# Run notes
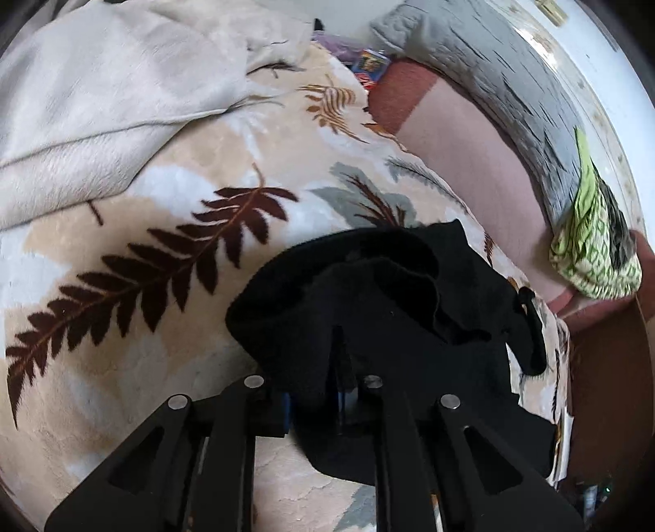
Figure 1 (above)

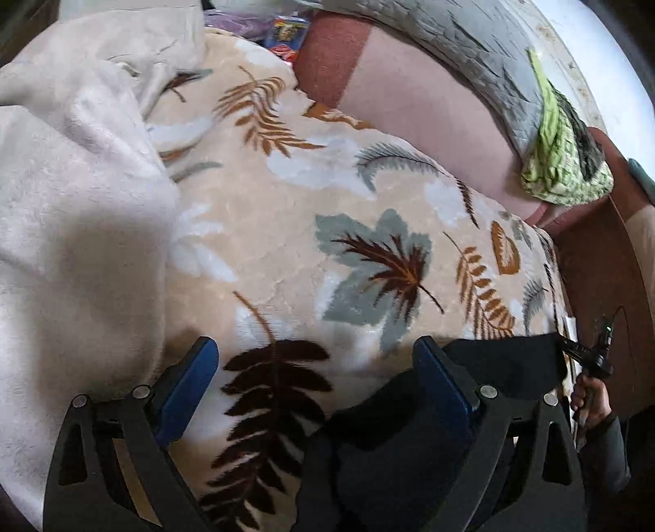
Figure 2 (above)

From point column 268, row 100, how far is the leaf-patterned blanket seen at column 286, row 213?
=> approx. 6.8 inches
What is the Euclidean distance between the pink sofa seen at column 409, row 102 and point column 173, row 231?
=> approx. 16.3 inches
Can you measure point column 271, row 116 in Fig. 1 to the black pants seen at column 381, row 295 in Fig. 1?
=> approx. 7.4 inches
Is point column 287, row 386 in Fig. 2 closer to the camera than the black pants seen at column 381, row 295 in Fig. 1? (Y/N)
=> Y
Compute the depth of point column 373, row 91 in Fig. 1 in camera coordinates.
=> approx. 15.9 inches
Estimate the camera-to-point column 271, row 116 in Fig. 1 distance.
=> approx. 8.1 inches
